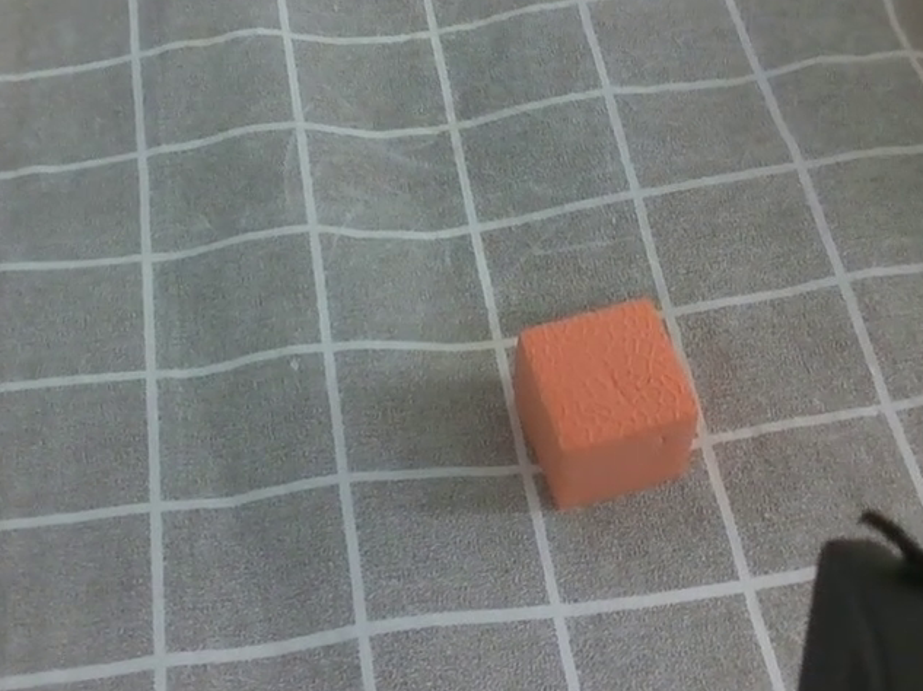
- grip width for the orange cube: 4.2 cm
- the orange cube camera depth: 31.5 cm
